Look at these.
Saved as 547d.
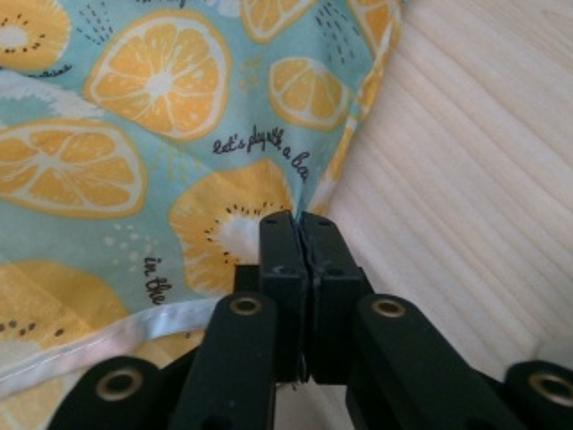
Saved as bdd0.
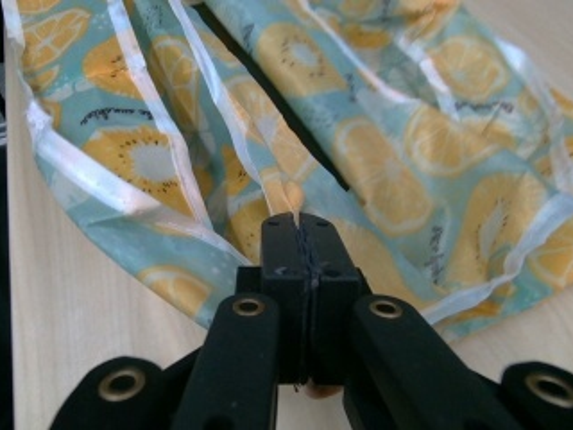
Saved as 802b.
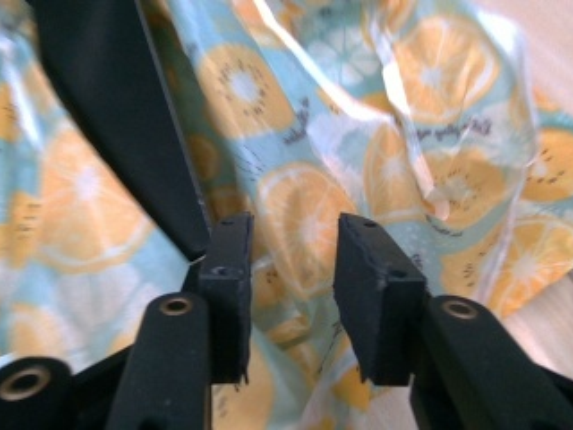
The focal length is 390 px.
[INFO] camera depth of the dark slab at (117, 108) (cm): 16.0
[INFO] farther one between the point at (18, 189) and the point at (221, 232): point at (18, 189)
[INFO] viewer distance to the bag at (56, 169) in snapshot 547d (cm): 10.5
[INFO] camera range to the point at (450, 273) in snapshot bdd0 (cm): 19.3
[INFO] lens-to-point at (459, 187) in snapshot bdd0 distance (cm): 20.8
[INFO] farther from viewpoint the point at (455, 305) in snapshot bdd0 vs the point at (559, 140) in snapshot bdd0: point at (559, 140) in snapshot bdd0
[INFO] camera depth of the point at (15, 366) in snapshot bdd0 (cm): 17.3
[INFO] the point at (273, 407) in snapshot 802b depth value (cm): 13.3
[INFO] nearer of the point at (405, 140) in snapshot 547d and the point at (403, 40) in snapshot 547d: point at (405, 140) in snapshot 547d
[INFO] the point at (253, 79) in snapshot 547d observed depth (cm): 12.9
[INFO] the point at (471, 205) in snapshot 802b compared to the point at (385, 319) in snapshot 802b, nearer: point at (385, 319) in snapshot 802b
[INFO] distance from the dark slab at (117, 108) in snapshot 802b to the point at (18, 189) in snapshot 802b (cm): 7.5
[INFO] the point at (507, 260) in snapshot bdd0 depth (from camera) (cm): 19.4
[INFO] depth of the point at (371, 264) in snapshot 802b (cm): 8.0
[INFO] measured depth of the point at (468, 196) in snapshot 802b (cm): 18.1
